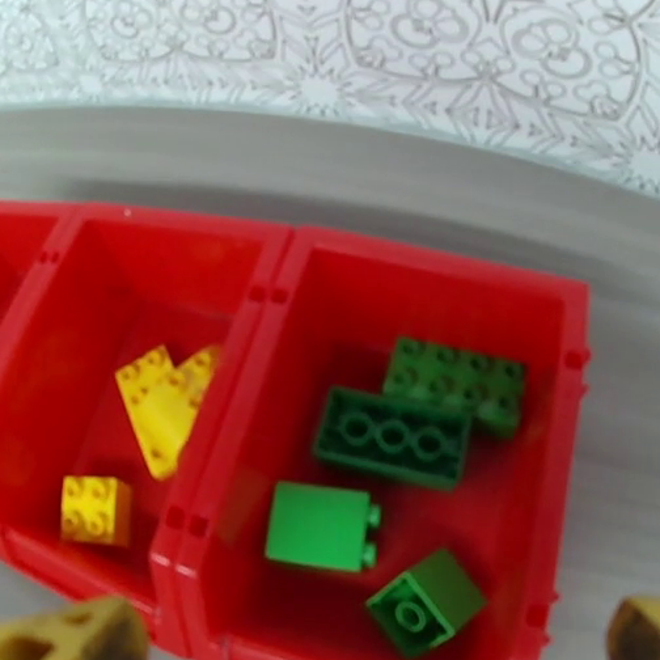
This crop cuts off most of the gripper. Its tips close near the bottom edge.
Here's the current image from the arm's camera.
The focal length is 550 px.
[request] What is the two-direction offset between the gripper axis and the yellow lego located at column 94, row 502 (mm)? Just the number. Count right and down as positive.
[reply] (-141, 78)
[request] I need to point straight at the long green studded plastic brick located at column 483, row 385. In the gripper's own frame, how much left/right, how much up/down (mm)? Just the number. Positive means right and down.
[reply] (42, 34)
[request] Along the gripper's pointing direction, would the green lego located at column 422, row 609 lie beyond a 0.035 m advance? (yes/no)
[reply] yes
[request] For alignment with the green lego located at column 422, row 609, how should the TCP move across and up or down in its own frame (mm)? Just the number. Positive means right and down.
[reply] (12, 92)
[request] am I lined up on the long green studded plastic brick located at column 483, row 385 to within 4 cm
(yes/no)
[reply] no
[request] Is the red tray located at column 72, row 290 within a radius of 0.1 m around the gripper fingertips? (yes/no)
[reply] no
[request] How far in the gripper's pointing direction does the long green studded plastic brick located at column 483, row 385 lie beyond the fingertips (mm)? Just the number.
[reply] 153
